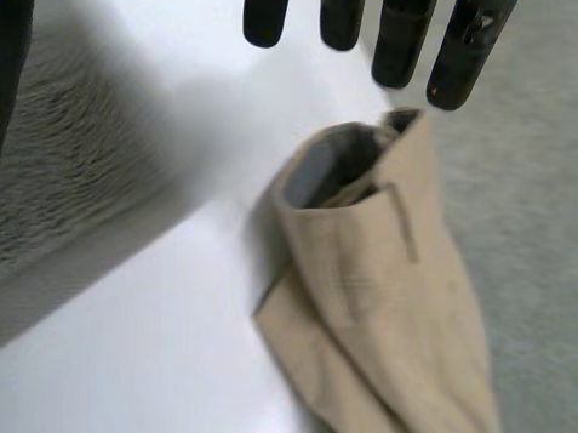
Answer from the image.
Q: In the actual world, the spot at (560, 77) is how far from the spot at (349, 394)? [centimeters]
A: 46 centimeters
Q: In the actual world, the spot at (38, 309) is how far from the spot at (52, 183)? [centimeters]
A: 5 centimeters
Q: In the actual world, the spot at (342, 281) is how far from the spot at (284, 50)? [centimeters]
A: 22 centimeters
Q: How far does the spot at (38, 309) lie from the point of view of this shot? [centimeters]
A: 15 centimeters
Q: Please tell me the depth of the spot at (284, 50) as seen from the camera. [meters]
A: 0.37 meters
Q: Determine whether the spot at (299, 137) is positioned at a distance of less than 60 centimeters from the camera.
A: yes
